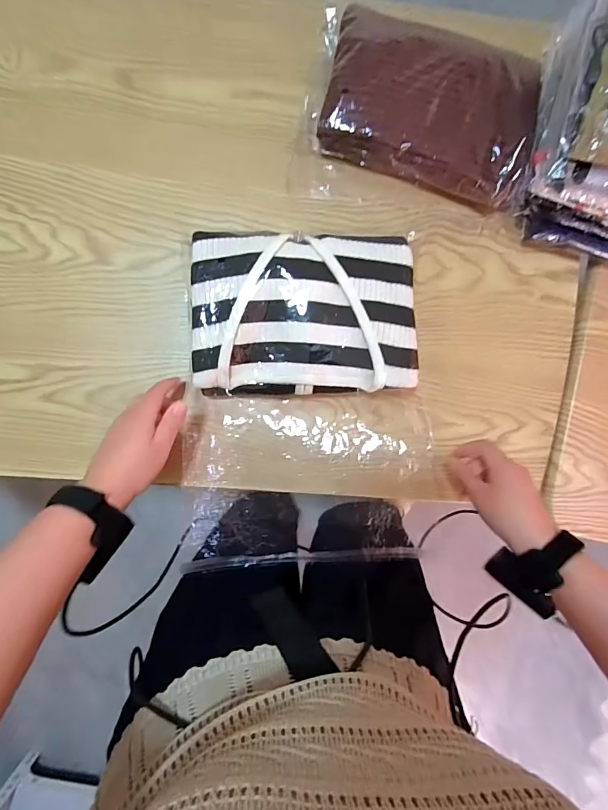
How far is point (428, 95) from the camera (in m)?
0.436
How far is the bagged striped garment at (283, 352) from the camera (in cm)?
45.8
